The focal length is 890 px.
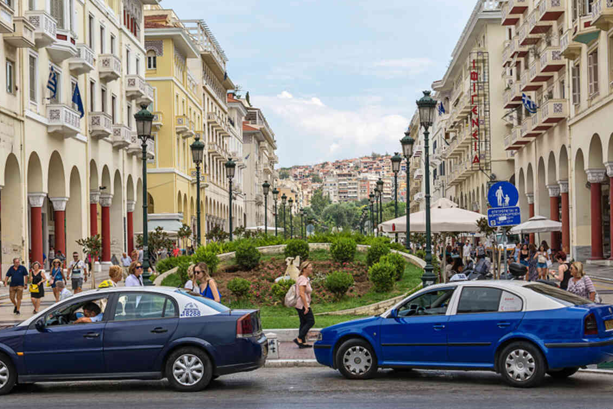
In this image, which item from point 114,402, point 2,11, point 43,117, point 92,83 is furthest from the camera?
point 92,83

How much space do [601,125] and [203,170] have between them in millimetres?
42505

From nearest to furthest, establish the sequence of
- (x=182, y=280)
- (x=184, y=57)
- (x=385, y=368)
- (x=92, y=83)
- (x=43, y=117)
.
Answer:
(x=385, y=368)
(x=182, y=280)
(x=43, y=117)
(x=92, y=83)
(x=184, y=57)

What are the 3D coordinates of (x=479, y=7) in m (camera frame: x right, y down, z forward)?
(12.67, -14.40, 65.28)

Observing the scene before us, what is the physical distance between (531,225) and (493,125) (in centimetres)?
2970

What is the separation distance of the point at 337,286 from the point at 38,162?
20.1 metres

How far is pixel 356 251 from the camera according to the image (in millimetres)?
29718

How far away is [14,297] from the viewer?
23.8 meters

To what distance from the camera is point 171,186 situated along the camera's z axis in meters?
63.8

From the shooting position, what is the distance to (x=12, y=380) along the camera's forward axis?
38.2 feet

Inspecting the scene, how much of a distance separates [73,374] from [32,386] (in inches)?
53.5

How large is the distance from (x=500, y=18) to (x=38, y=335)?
57.3 meters

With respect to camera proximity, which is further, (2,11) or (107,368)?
(2,11)

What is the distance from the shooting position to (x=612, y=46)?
38.1 m

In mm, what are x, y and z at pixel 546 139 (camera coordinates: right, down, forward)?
(13669, -3694, 50727)

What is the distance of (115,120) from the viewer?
51.3 metres

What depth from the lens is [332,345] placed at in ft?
41.5

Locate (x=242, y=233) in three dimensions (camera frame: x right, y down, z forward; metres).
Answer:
(-4.03, 1.86, 56.22)

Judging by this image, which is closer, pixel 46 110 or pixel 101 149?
pixel 46 110

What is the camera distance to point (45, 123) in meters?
39.3

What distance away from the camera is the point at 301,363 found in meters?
14.3

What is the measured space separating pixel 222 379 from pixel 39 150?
91.3 ft

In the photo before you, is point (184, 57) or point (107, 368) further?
point (184, 57)
